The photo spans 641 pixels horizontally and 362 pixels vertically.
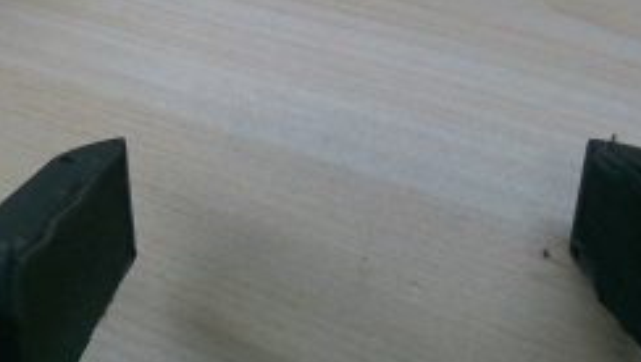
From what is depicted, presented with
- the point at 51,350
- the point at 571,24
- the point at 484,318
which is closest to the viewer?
the point at 51,350

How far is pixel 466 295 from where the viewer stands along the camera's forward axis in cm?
10.9

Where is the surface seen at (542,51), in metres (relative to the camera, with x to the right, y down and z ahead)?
(0.050, -0.030, 0.129)

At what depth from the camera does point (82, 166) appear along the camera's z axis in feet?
0.262

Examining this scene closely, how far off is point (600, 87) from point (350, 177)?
57 millimetres

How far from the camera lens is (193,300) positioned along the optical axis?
0.377 feet

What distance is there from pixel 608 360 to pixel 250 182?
0.075 m

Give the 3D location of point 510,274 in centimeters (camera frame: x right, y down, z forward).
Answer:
(3.5, 1.7, 10.9)

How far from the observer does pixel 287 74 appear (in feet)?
0.444

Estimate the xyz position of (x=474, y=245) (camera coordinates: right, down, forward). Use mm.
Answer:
(29, 12, 113)

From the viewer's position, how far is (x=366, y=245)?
11.5 centimetres

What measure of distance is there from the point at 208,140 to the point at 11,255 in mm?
73

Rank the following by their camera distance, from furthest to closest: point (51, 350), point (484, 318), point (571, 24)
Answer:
point (571, 24)
point (484, 318)
point (51, 350)

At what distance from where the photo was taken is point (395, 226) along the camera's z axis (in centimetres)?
11.6

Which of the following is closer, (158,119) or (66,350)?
(66,350)

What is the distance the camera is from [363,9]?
0.462 feet

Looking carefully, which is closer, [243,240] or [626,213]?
[626,213]

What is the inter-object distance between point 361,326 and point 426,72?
59mm

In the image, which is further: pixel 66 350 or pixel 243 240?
pixel 243 240

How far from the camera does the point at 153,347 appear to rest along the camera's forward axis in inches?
4.40

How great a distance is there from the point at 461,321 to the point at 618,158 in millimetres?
41

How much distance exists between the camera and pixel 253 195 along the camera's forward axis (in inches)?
4.84
